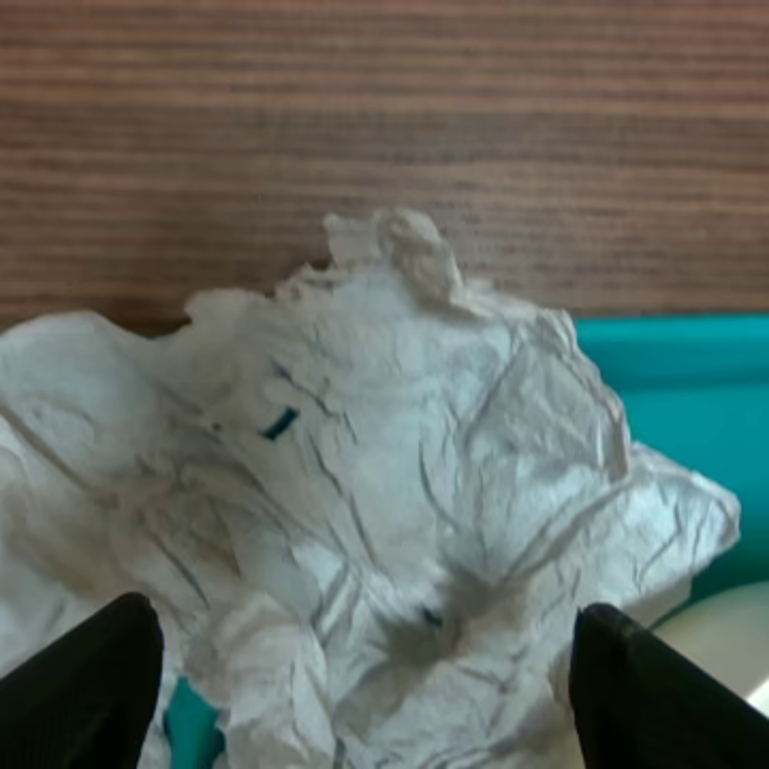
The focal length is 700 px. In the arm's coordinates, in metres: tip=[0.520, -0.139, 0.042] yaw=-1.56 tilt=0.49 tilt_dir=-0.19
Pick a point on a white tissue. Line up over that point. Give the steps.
White tissue: at (340, 468)
Spot straight below the gripper: (346, 578)
Error right in the image ≈ -0.002 m
Error up in the image ≈ 0.020 m
Image right, in the arm's axes = (cos(yaw), sin(yaw)) = (cos(-1.56), sin(-1.56)) = (0.011, -1.000)
Image up, in the arm's axes = (-sin(yaw), cos(yaw)) = (1.000, 0.011)
Move = error right · image right + error up · image up = -0.002 · (0.011, -1.000) + 0.020 · (1.000, 0.011) = (0.020, 0.002) m
Target = tip + move = (0.520, -0.139) + (0.020, 0.002) = (0.540, -0.137) m
Distance to move = √(0.020² + 0.002²) = 0.02010 m
Lined up already (within 0.02 m)? 0.02010 ≥ 0.02, so no
